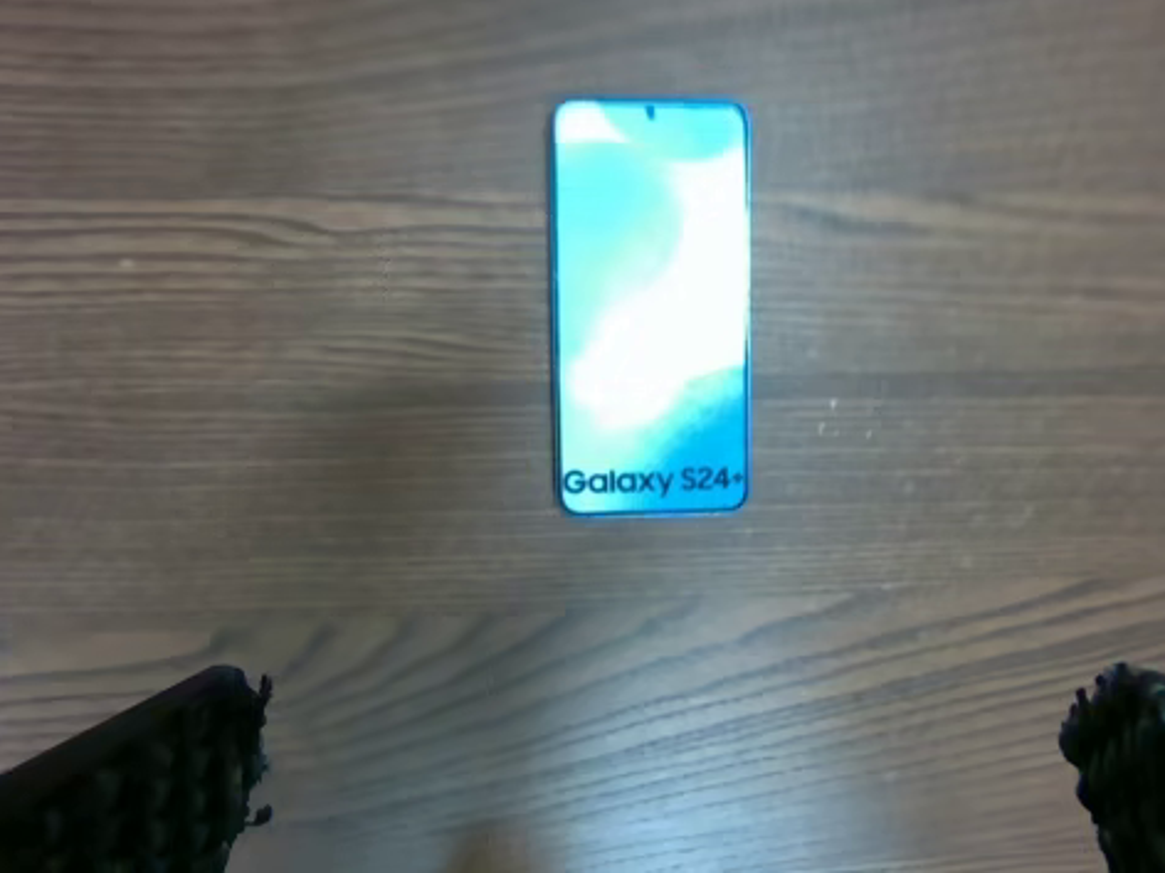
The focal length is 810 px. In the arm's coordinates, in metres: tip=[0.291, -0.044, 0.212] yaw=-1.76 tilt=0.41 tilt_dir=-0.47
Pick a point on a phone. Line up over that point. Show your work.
Phone: at (652, 245)
Spot straight below the gripper: (578, 480)
Offset right in the image ~ 0.029 m
Offset up in the image ~ 0.090 m
Image right, in the arm's axes = (cos(yaw), sin(yaw)) = (cos(-1.76), sin(-1.76)) = (-0.188, -0.982)
Image up, in the arm's axes = (-sin(yaw), cos(yaw)) = (0.982, -0.188)
Move = offset right * image right + offset up * image up = 0.029 * (-0.188, -0.982) + 0.090 * (0.982, -0.188) = (0.083, -0.045) m
Target = tip + move = (0.291, -0.044) + (0.083, -0.045) = (0.374, -0.089) m
Length of the move = sqrt(0.083**2 + (-0.045)**2) = 0.094 m
Already lined up (within 0.02 m)? 0.094 >= 0.02, so no
